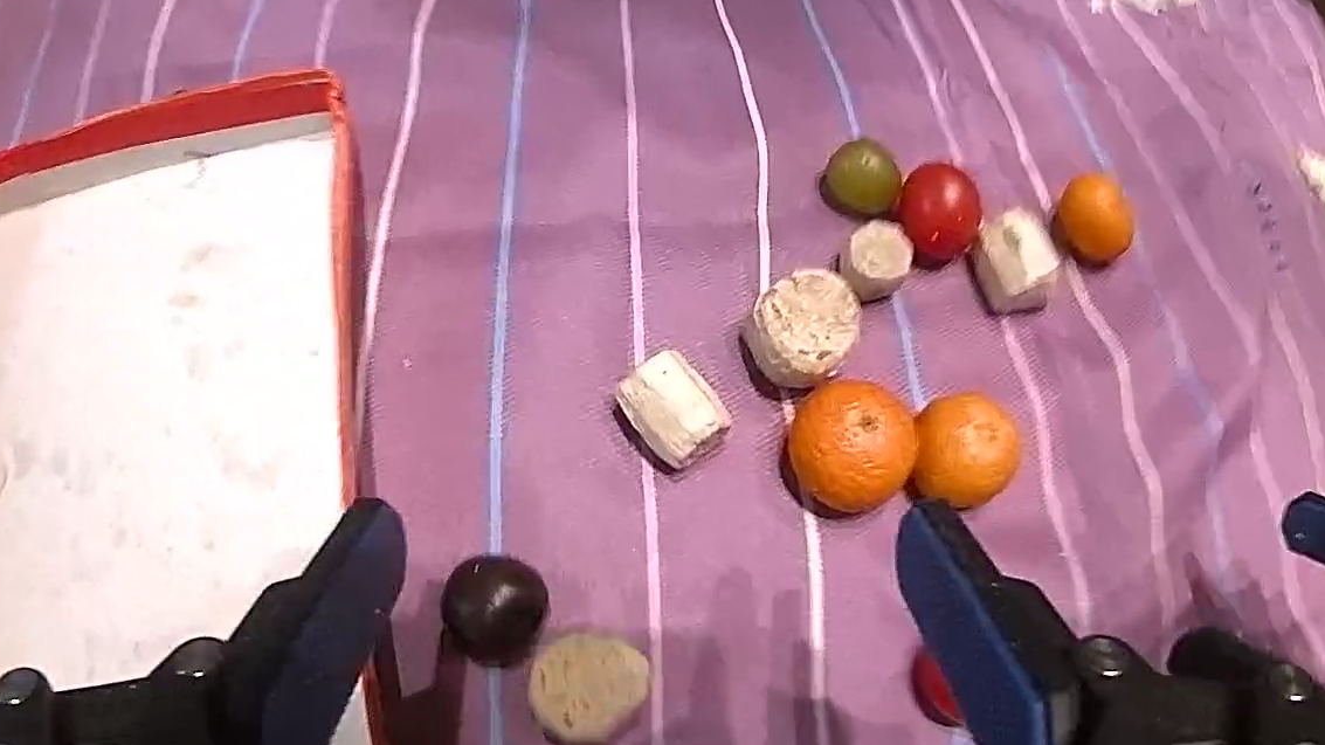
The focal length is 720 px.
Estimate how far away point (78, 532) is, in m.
0.17
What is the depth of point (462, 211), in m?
0.23
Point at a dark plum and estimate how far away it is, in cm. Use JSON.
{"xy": [492, 607], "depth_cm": 16.0}
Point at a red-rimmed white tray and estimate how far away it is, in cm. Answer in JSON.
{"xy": [116, 366], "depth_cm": 19.5}
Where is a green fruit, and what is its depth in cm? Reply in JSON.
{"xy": [863, 177], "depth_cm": 23.6}
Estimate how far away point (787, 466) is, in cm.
20.2
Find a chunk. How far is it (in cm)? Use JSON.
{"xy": [588, 690], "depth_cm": 14.1}
